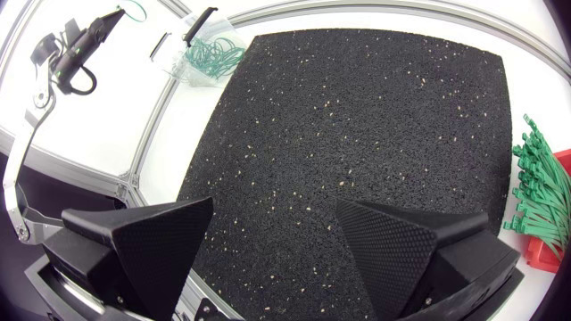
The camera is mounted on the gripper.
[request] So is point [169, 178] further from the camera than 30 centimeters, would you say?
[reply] Yes.
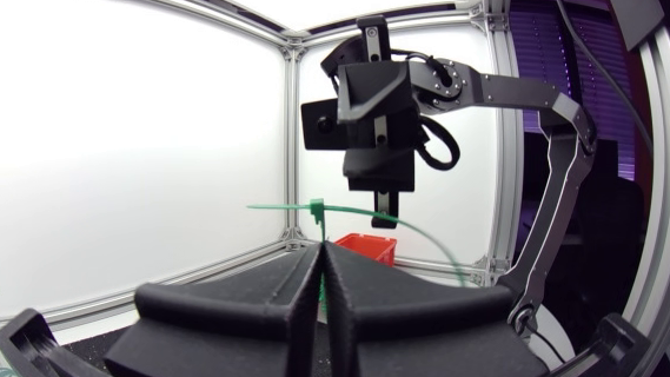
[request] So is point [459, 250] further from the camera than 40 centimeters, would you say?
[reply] Yes.
